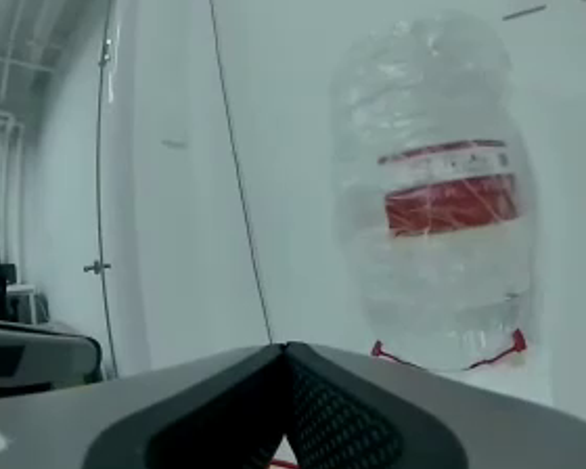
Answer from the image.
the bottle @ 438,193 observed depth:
33.6 cm.
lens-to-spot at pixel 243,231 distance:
88.0 cm.
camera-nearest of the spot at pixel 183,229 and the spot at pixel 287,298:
The spot at pixel 287,298.
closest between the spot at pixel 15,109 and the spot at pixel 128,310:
The spot at pixel 128,310.
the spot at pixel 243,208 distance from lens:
87.5 cm.
